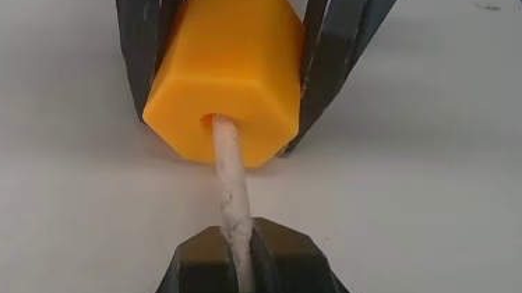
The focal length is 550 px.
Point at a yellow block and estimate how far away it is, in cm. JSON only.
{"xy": [230, 64], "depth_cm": 9.8}
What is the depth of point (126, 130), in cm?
12.9
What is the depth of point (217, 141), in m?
0.106
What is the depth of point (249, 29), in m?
0.103
